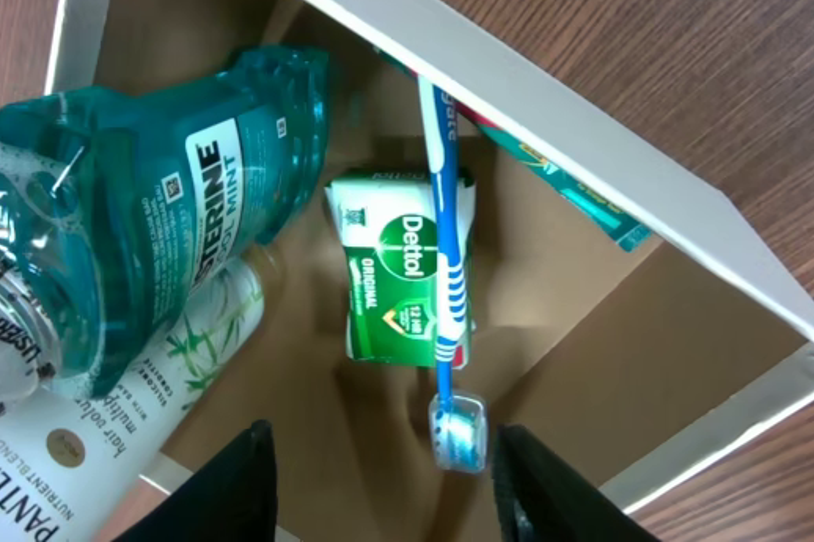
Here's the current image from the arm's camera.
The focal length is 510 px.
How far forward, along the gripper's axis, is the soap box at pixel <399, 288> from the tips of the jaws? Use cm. 11.3
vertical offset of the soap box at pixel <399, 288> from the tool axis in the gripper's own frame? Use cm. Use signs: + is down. 2.7
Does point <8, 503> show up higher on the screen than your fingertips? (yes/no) No.
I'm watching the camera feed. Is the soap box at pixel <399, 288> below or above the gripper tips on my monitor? Above.
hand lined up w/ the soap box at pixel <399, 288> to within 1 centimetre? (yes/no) No.
